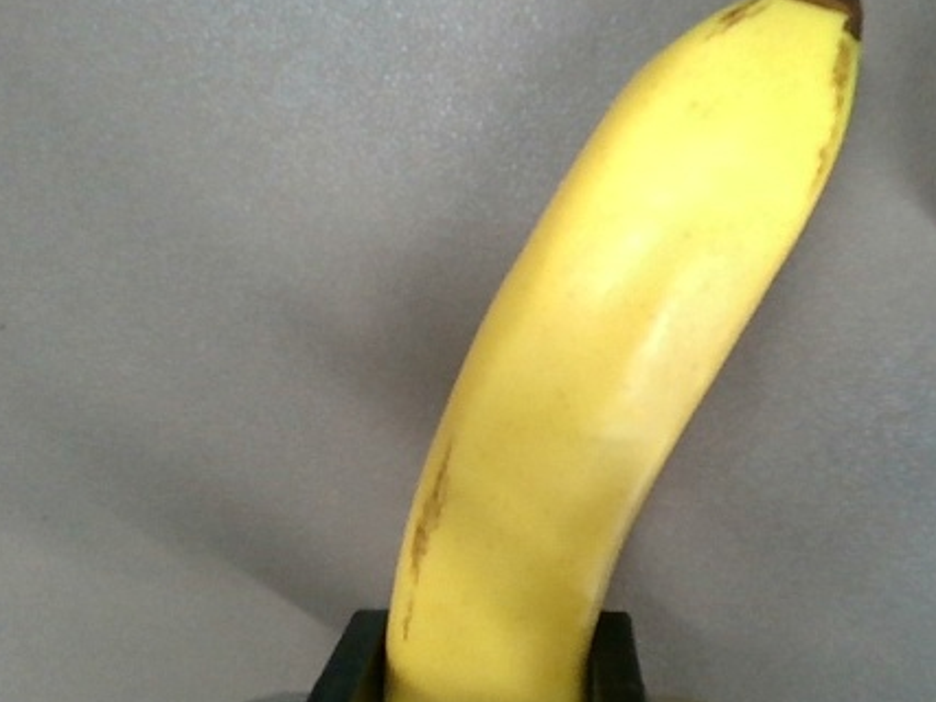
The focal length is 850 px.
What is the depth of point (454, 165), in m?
0.158
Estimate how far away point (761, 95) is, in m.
0.120
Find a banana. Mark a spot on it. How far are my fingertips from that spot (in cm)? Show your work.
Where the fingertips would meet: pixel (488, 690), depth ≈ 16.4 cm
Banana: pixel (625, 303), depth ≈ 12.3 cm
Ahead = object depth - fingertip depth = 12.3 - 16.4 = -4.1 cm
Right of the fingertips ≈ 2.2 cm
Down from the fingertips ≈ -7.2 cm
Total distance = √(ahead² + right² + down²) = √((-4.1)² + 2.2² + (-7.2)²) = 8.6 cm
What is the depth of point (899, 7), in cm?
14.8
